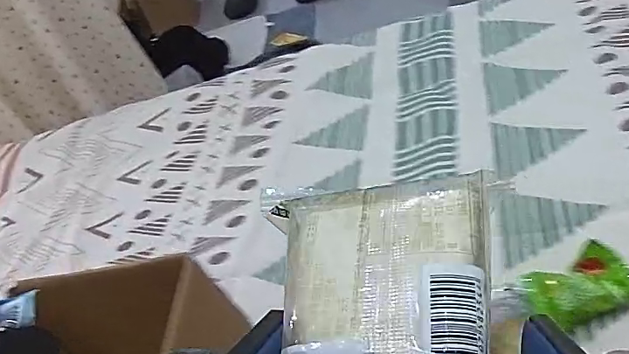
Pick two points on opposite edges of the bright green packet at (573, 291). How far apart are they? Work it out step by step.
Real span ≈ 6.0 cm
Edge pixels: (531, 313), (626, 264)
Apparent span = √((626 − 531)² + (313 − 264)²) = 107 px
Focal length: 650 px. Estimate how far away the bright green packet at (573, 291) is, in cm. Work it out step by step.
Distance from the camera = focal length × real span / apparent span = 650 × 6.0 / 107 = 36.4 cm
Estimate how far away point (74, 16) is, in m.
0.938
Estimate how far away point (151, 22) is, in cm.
203.0
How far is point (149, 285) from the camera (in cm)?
35.9
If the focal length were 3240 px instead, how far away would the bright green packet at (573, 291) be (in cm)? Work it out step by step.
Distance from the camera = focal length × real span / apparent span = 3240 × 6.0 / 107 = 181.7 cm
